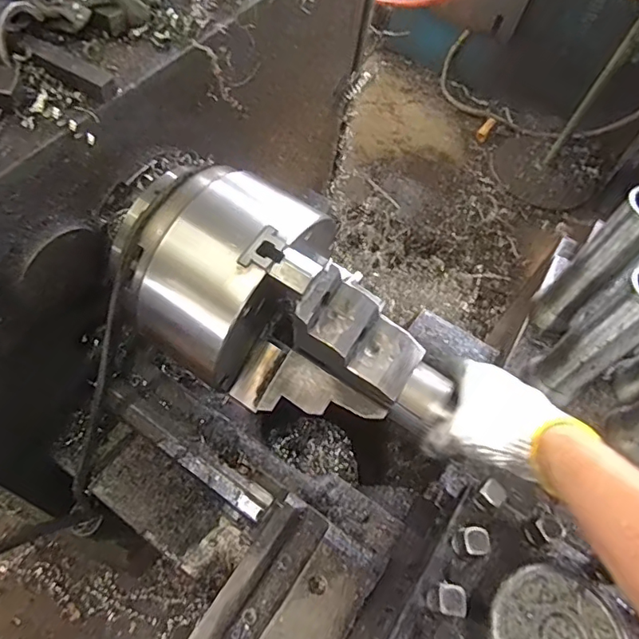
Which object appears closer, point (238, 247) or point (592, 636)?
point (592, 636)

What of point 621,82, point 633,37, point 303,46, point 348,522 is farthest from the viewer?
point 621,82

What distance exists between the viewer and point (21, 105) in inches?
15.67

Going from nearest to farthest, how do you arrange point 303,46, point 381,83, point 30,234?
point 30,234 < point 303,46 < point 381,83

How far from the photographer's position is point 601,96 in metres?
1.994

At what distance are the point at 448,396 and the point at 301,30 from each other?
0.465 m

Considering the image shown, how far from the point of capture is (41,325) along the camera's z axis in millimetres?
498

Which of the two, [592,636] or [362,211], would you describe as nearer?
[592,636]

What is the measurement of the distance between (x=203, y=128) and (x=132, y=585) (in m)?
1.124

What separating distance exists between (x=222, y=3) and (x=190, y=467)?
49.1cm

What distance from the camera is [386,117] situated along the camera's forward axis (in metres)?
2.154

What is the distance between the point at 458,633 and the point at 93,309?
17.56 inches

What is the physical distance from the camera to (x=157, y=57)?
46.5 cm

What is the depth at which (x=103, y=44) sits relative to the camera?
0.459 meters

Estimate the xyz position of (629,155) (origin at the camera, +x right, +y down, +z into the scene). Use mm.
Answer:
(1140, -612, 2029)

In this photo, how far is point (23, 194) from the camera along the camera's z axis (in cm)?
40.3

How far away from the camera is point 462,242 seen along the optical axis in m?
1.840

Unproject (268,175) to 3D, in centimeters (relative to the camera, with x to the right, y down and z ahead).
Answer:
(-8.0, -21.9, 78.1)

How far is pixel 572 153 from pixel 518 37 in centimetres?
49.3

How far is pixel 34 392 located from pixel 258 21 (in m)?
0.463

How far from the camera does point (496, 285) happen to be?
175.9 cm

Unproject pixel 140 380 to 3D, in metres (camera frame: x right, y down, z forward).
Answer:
(-0.223, 0.074, 0.632)
